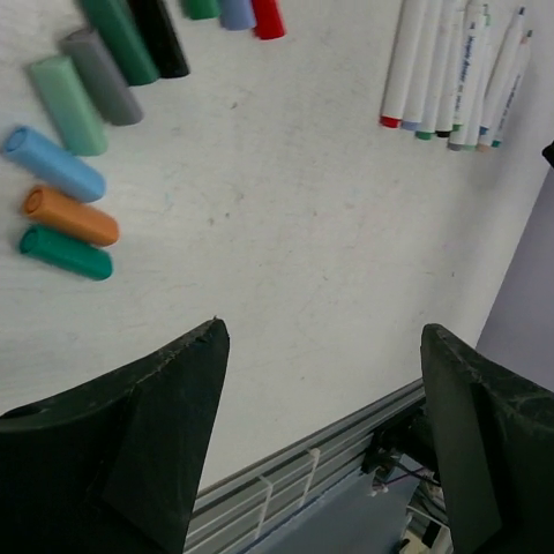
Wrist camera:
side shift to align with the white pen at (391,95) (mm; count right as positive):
38
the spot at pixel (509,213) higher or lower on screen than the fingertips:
higher
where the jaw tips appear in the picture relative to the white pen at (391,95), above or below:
below
